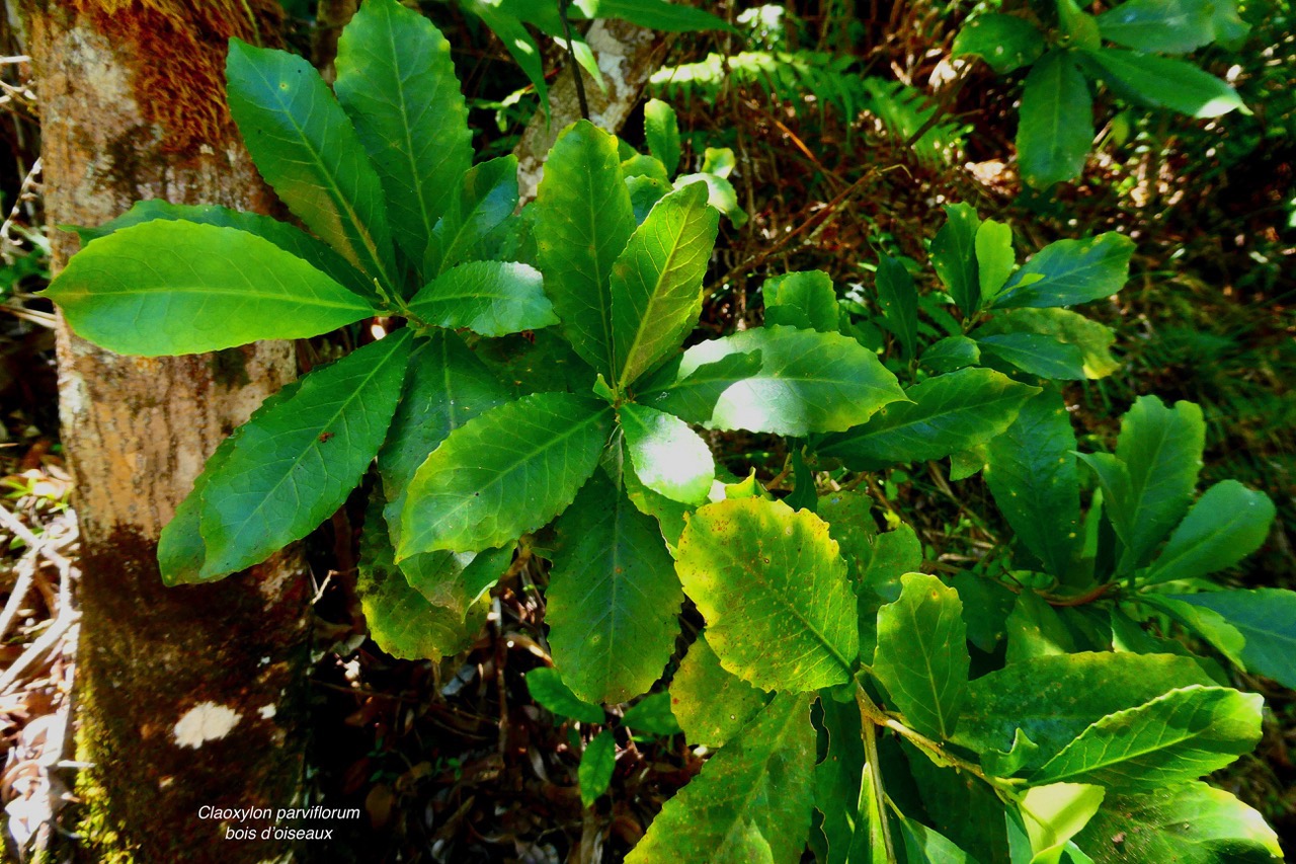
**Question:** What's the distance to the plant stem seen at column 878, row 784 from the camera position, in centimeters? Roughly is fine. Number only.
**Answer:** 31

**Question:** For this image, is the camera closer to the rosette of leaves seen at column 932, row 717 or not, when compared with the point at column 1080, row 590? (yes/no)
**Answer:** Yes.

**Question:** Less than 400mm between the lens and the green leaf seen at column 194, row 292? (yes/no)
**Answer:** Yes.

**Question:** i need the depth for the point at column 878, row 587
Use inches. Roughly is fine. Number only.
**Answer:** 15

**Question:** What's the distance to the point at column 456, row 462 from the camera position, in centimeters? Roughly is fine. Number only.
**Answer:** 29

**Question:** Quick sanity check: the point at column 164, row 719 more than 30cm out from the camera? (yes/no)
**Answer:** Yes.

